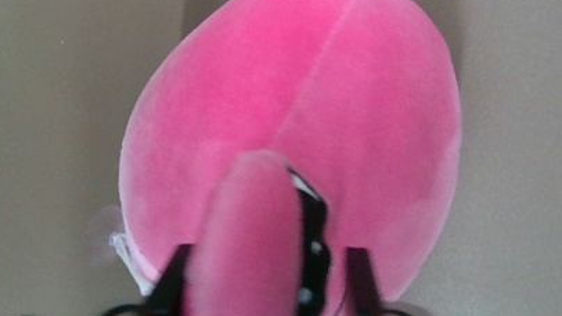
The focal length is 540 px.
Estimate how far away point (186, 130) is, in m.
0.179
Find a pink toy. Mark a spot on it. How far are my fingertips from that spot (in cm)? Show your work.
Where the fingertips would meet: at (270, 299), depth: about 16.4 cm
Pink toy: at (314, 86), depth: about 18.1 cm
Forward = object depth - fingertip depth = 18.1 - 16.4 = 1.7 cm
Right of the fingertips: about 1.4 cm
Down from the fingertips: about -6.5 cm
Total distance = sqrt(forward^2 + right^2 + down^2) = sqrt(1.7^2 + 1.4^2 + (-6.5)^2) = 6.9 cm
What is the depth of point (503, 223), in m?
0.277
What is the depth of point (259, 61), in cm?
18.7
